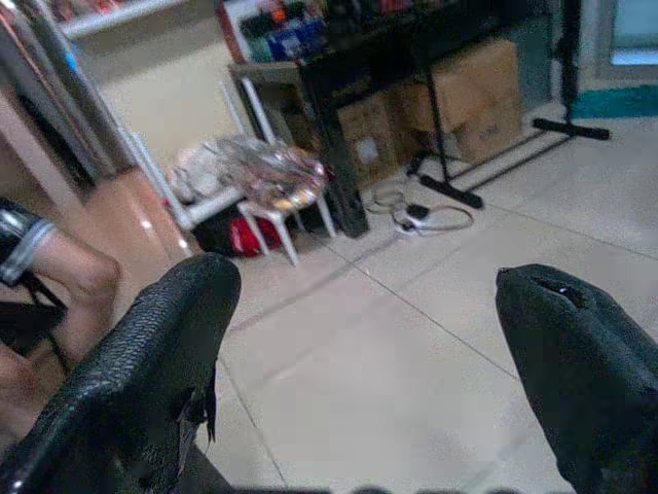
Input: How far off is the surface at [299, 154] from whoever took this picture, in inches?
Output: about 57.2 in
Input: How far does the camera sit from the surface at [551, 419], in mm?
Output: about 79 mm
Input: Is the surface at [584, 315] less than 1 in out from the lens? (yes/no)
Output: no
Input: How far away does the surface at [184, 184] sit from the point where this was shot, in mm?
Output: about 1681 mm
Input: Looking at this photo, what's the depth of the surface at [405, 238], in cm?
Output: about 154.4 cm
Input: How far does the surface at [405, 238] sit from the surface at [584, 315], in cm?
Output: about 148.7 cm
